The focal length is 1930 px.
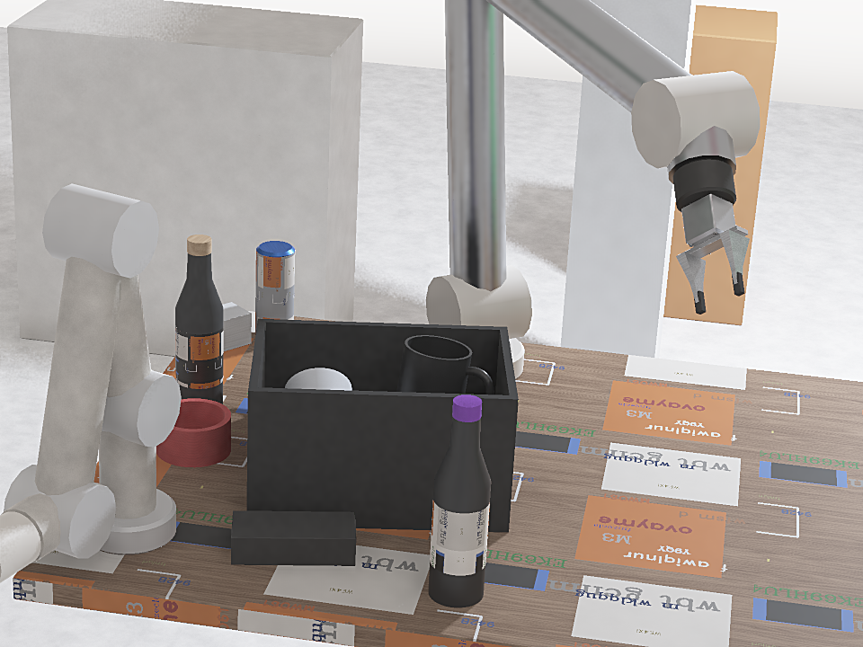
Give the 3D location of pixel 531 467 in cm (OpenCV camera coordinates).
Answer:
(12.3, 17.7, 236.2)

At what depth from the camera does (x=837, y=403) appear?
8.441ft

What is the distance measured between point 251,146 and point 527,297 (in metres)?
1.812

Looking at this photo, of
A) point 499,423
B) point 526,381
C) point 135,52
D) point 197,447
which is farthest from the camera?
point 135,52

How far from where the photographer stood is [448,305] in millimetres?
2544

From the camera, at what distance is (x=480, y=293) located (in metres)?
2.534

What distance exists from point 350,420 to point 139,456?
0.770 feet

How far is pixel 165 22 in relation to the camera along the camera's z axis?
4324mm

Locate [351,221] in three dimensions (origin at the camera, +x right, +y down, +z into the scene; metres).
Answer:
(-0.191, -0.242, 4.573)

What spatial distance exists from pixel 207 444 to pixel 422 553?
322 mm

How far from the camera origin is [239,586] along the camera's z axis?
2.078 m

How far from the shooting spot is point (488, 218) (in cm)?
251.3

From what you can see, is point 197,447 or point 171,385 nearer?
point 171,385

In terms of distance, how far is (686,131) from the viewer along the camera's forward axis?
2128 mm

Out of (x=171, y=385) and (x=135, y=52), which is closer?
(x=171, y=385)

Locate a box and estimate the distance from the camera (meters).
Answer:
[293,538], 2.109 meters

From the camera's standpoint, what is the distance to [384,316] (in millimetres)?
4774

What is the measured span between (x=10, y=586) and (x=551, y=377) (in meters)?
1.395
